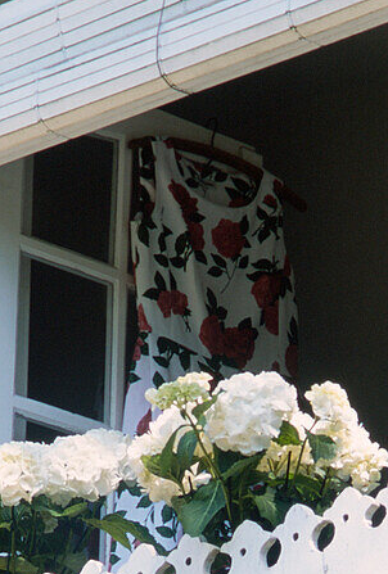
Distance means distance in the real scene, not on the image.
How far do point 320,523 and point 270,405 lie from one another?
1.53 ft

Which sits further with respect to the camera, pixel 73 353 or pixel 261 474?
pixel 73 353

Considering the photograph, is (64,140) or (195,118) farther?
(195,118)

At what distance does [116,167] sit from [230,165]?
23.4 inches

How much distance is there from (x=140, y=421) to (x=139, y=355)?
25cm

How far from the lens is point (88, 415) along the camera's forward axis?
28.0 feet

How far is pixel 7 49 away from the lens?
8186 mm

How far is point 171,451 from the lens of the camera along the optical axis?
654 cm

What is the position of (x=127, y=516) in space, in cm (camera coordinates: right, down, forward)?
(-13, 46, 815)

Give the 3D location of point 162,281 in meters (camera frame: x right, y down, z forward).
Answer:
(-0.07, -0.01, 8.75)

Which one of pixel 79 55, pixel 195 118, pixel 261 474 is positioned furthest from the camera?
pixel 195 118

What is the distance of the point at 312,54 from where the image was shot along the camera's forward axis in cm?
1091

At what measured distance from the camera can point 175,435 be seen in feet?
21.5

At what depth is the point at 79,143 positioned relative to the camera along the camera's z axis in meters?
9.12

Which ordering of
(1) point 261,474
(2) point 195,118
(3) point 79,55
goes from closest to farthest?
1. (1) point 261,474
2. (3) point 79,55
3. (2) point 195,118

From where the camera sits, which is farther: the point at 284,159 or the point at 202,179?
the point at 284,159

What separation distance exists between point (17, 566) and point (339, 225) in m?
4.95

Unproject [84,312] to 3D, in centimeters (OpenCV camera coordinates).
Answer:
(-23, 5, 872)

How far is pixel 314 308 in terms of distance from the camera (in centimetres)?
1173

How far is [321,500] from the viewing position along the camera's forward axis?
21.4 ft

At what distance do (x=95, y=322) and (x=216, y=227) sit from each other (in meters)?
0.69

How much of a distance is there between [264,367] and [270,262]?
25 centimetres

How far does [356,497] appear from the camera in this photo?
5.95 m
